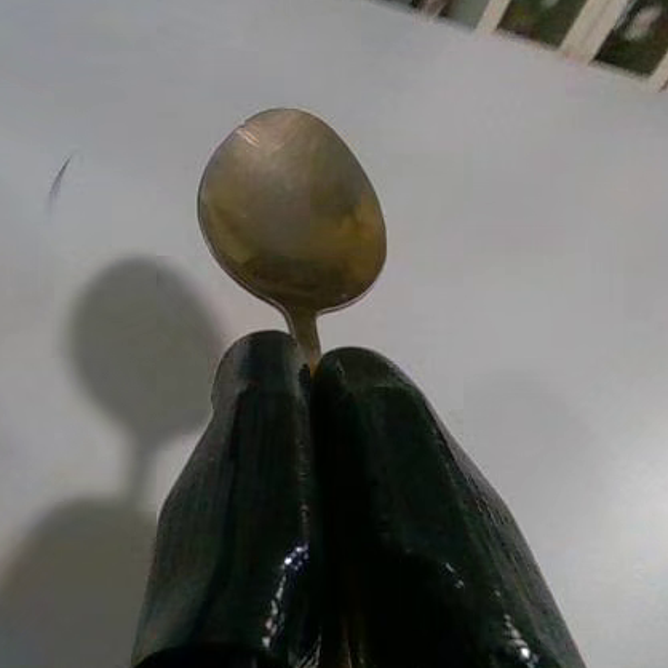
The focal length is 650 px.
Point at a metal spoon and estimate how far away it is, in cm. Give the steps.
Pixel: (291, 211)
Opposite edges: (224, 140), (365, 293)
Size in pixels = √((365 − 224)² + (293 − 140)²) = 208 px
True size ≈ 4.3 cm
Distance from the camera = focal length × true size ÷ size in pixels = 650 × 4.3 ÷ 208 = 13.4 cm
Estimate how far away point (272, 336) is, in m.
0.101
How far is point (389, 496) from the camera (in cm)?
6.4
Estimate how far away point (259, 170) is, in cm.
13.3
